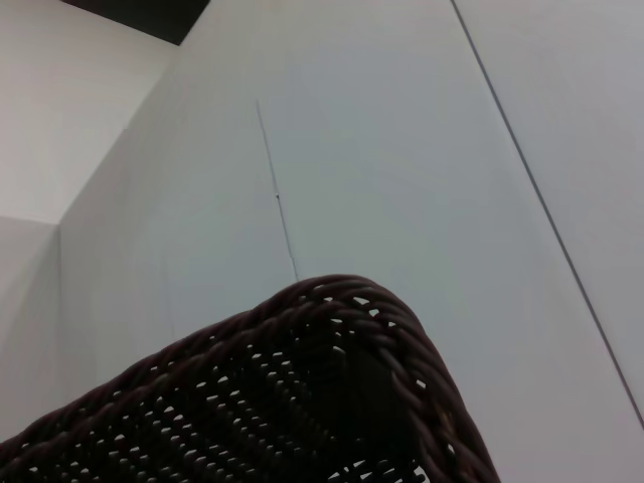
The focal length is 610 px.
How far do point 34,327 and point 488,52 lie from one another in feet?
3.97

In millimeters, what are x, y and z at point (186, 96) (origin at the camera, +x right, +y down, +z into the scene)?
(-280, -289, 1206)

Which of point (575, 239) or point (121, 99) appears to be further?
point (121, 99)

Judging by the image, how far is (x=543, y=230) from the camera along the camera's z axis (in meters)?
0.55

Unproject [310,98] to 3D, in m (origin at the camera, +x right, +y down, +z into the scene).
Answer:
(-0.026, -0.206, 0.865)

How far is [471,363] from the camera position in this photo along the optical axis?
57.9 centimetres

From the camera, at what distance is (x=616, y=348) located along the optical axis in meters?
0.48

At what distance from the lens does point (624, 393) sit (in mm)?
471

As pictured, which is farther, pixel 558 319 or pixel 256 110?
pixel 256 110

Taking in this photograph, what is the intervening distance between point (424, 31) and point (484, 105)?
0.480 feet

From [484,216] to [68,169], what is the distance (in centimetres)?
128.8

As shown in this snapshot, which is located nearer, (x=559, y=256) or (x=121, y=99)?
(x=559, y=256)

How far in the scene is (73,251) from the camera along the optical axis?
4.995ft

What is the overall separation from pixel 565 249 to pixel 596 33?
0.20 metres

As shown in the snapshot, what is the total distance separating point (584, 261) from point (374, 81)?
36.6cm

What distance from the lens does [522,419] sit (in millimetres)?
530

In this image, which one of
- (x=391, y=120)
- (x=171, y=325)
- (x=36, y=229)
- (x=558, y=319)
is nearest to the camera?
(x=558, y=319)

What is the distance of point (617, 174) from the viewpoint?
0.51 m

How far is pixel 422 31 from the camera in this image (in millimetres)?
715

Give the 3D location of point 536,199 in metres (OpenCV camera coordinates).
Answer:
(0.190, -0.039, 0.559)

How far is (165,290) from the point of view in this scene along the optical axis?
1.10 metres

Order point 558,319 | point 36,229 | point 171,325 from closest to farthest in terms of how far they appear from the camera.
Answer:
point 558,319
point 171,325
point 36,229

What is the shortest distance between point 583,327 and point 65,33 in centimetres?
167.1
